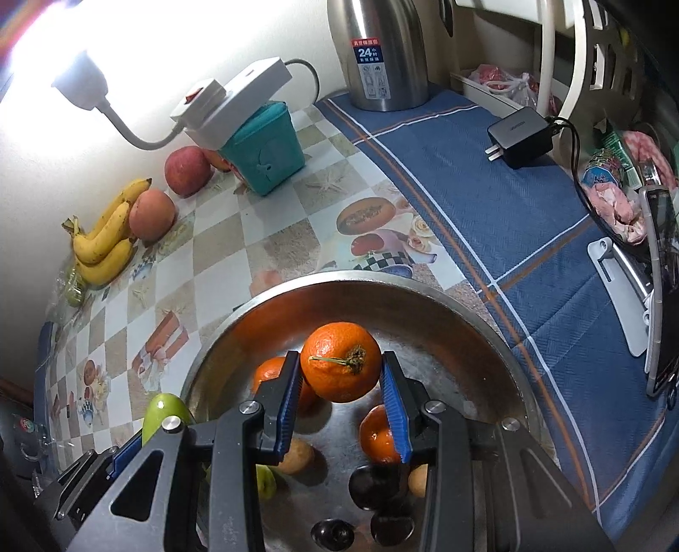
Please report the distance between the lens and the spot at pixel (162, 214).
A) 0.091 meters B) 0.159 meters C) 0.280 meters
=> C
The spot at pixel (388, 483) or the spot at pixel (357, 213), which one's closer?
A) the spot at pixel (388, 483) B) the spot at pixel (357, 213)
=> A
is the spot at pixel (194, 458) further away than 0.033 meters from cam
A) No B) Yes
=> B
how far apart the spot at pixel (388, 483) and the spot at pixel (162, 214)
A) 1.732 meters B) 0.806 meters C) 3.722 meters D) 0.375 meters
=> D
the spot at pixel (326, 381) further from lens than the spot at pixel (267, 104)
A) Yes B) No
=> B
Distance, the spot at pixel (357, 213) to the spot at pixel (326, 381)?
A) 0.165 meters B) 0.109 meters
=> A
Between the spot at pixel (194, 458) and the spot at pixel (267, 104), how far is it?
A) 0.284 meters B) 0.130 meters
=> A
